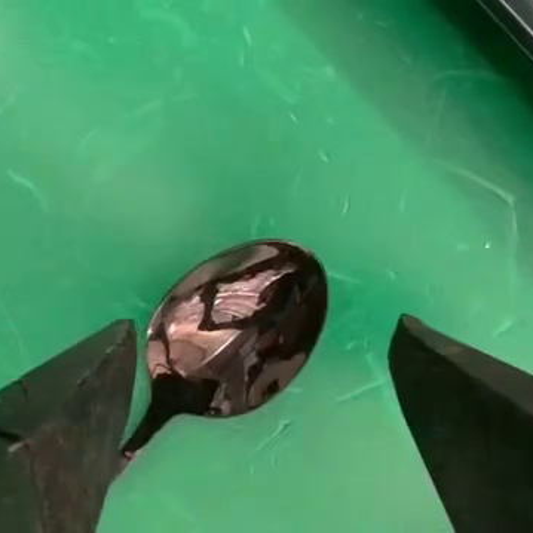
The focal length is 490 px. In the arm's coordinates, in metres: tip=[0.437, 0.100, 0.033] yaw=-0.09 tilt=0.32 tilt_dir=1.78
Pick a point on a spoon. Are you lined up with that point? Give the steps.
Spoon: pixel (236, 324)
Where the gripper would land: (275, 335)
Offset right in the image ≈ -0.009 m
Offset up in the image ≈ 0.002 m
Image right, in the arm's axes = (cos(yaw), sin(yaw)) = (cos(-0.09), sin(-0.09)) = (0.996, -0.090)
Image up, in the arm's axes = (-sin(yaw), cos(yaw)) = (0.090, 0.996)
Move = offset right × image right + offset up × image up = -0.009 × (0.996, -0.090) + 0.002 × (0.090, 0.996) = (-0.009, 0.003) m
New position = tip + move = (0.437, 0.100) + (-0.009, 0.003) = (0.428, 0.103) m
Length of the move = √((-0.009)² + 0.003²) = 0.009 m
Lined up (within 0.02 m)? 0.009 < 0.02, so yes
